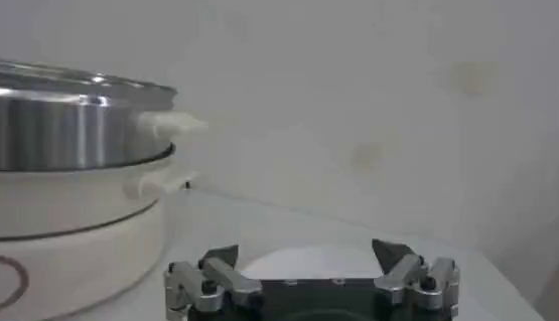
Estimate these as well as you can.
**From this vantage point, how far off is the spot at (383, 209)? Measure in m.**
Somewhere near 0.654 m.

**Give the depth of the spot at (384, 8) relative to the camera. Measure in m.**
Estimated at 0.590 m.

**Please verify whether the lens is less than 0.1 m from the steamer at (58, 122). (yes/no)**
No.

**Tell me if the spot at (189, 212) is farther away than the spot at (52, 234). (yes/no)**
Yes.

